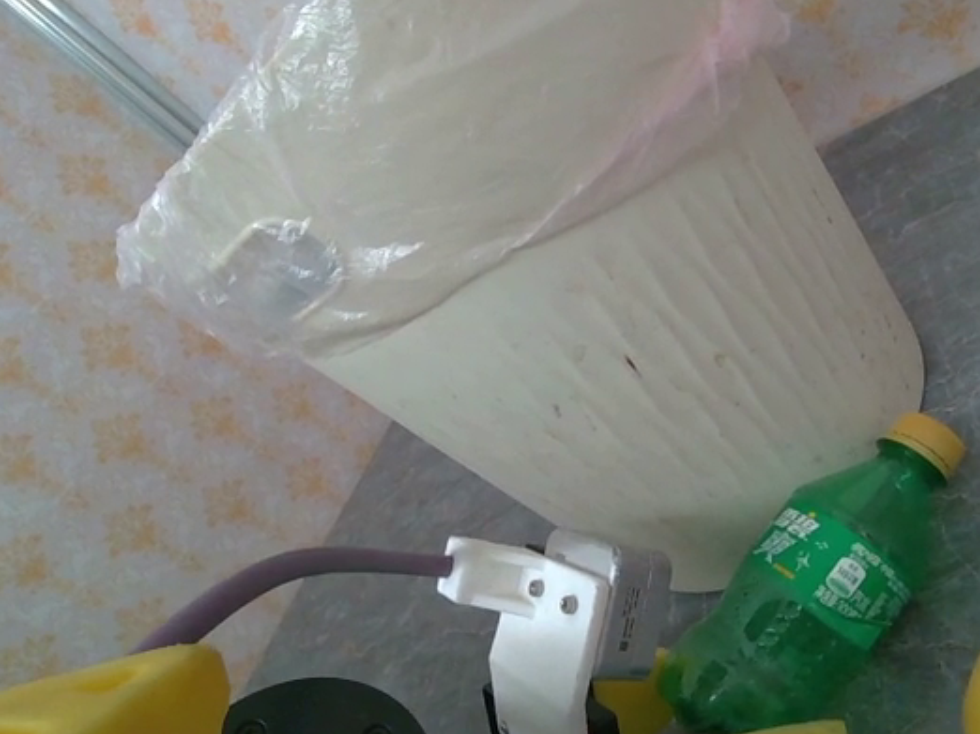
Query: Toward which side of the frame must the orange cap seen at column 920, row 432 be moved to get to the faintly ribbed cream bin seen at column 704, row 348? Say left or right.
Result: Left.
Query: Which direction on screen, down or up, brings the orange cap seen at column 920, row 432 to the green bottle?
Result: Down.
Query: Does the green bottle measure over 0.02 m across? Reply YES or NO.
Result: YES.
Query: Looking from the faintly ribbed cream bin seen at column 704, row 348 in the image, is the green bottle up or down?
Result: Down.
